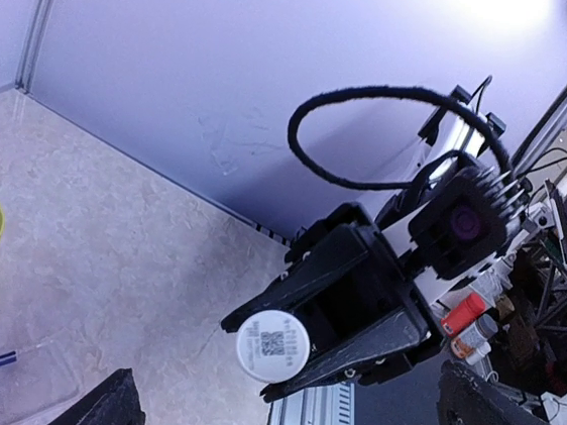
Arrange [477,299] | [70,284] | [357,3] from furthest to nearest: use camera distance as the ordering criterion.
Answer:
[477,299] → [357,3] → [70,284]

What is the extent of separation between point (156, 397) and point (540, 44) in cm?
83.5

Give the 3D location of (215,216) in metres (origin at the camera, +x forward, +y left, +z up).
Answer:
(0.643, 0.124, -0.007)

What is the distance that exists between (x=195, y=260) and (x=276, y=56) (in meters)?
0.38

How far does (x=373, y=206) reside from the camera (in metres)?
0.72

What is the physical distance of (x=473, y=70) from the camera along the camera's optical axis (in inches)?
21.88

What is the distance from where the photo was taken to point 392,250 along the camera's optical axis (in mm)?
195

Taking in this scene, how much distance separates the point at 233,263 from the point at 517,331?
3.01 metres

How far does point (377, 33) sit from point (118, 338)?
0.61 metres

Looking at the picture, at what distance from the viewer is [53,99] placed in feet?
2.22

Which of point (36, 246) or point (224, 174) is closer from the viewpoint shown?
point (36, 246)

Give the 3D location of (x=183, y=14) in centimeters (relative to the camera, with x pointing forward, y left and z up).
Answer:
(56.9, 18.4, 36.3)

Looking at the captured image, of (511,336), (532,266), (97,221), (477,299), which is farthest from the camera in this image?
(532,266)

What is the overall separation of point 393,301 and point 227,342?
13.18 inches

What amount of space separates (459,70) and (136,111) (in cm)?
63.6

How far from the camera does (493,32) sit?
51.4 centimetres

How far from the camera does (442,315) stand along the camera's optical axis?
2.595ft

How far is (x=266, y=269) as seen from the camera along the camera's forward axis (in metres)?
0.61

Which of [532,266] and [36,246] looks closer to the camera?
[36,246]

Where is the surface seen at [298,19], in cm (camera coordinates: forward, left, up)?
(55.8, -2.5, 33.4)

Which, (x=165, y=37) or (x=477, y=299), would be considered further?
(x=477, y=299)

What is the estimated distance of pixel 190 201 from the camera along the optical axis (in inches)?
25.09

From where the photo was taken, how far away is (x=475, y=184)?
12.5 centimetres
